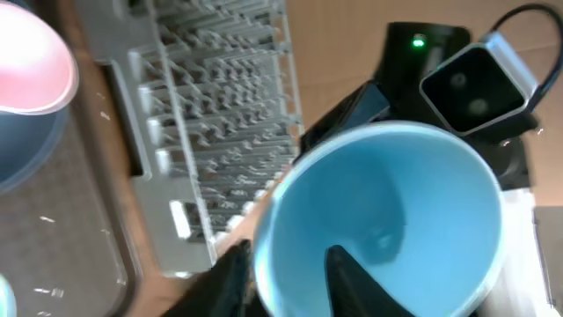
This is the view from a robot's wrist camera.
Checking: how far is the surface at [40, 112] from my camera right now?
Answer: approximately 8 in
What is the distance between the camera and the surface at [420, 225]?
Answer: approximately 5 in
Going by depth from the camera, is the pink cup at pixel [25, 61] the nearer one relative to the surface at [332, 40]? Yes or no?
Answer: yes
